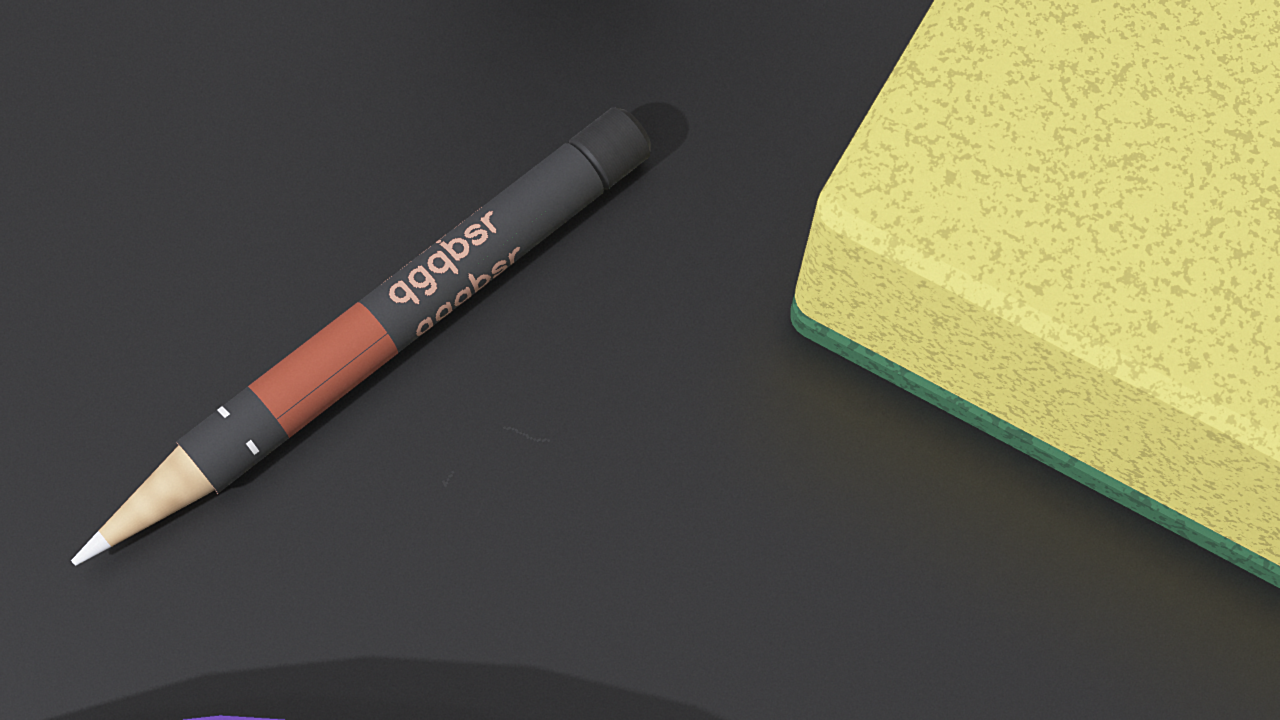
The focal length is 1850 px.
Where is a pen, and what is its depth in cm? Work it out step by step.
Location: (382, 324)
Edges: (73, 562), (641, 125)
Apparent size = √((641 - 73)² + (562 - 125)²) = 717 px
Real size ≈ 9.4 cm
Depth = focal length · real size / apparent size = 1850 · 9.4 / 717 = 24.3 cm
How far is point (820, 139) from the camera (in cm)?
26.3
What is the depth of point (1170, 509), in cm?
23.9
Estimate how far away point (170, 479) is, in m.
0.236
